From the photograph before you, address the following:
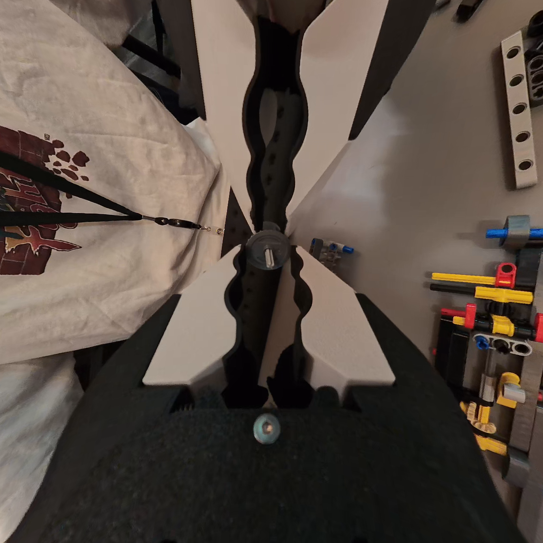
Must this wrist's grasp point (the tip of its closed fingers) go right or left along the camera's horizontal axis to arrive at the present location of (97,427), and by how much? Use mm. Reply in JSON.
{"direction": "left", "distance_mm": 40}

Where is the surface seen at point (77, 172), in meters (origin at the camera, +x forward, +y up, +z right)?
(0.258, 0.112, -0.220)

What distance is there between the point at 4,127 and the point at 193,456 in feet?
1.129

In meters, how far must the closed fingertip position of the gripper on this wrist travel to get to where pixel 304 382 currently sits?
0.173

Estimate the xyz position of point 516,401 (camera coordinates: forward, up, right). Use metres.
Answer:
(0.134, -0.077, 0.145)

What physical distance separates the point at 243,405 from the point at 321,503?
30.0 centimetres

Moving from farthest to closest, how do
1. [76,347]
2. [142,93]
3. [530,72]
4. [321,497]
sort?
1. [76,347]
2. [142,93]
3. [530,72]
4. [321,497]

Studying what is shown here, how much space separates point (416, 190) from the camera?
171 mm

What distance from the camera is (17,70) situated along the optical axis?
216 mm

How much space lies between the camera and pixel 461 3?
0.142 m

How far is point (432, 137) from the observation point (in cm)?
16.3

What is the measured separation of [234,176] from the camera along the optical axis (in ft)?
0.391

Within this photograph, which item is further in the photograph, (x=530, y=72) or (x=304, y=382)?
(x=304, y=382)

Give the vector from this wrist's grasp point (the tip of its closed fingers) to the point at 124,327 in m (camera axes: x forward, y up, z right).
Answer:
(0.164, -0.093, -0.204)

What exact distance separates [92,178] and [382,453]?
352mm

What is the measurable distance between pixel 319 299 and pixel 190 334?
0.163 feet

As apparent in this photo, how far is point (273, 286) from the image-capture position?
10.44 inches

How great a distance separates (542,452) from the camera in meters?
0.129

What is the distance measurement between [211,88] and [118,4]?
0.326 metres

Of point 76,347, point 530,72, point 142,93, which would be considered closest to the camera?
point 530,72

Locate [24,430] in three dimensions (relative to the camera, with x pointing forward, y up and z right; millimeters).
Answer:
(235, -164, -255)

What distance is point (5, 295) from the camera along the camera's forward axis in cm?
24.2

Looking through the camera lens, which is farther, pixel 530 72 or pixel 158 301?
pixel 158 301

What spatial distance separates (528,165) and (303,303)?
6.13 inches

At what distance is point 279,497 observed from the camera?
0.133ft

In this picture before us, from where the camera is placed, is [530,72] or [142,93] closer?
[530,72]

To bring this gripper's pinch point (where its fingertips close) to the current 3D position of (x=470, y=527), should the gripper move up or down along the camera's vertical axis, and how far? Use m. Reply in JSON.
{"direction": "down", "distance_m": 0.057}
